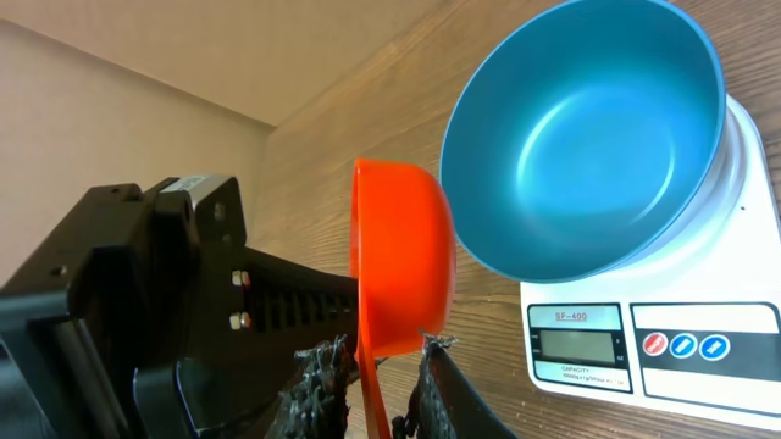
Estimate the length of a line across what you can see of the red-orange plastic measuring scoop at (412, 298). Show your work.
Physical size ≈ 2.6 cm
Edge pixels: (358, 298), (450, 298)
Apparent size = 450 − 358 = 92 px
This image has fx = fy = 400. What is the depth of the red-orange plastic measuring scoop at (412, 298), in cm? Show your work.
Depth = focal length × physical size ÷ apparent size = 400 × 2.6 ÷ 92 = 11.3 cm
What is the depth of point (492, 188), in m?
0.30
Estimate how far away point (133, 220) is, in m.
0.10
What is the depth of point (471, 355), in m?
0.36
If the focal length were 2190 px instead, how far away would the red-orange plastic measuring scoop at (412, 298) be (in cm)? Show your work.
Depth = focal length × physical size ÷ apparent size = 2190 × 2.6 ÷ 92 = 61.9 cm
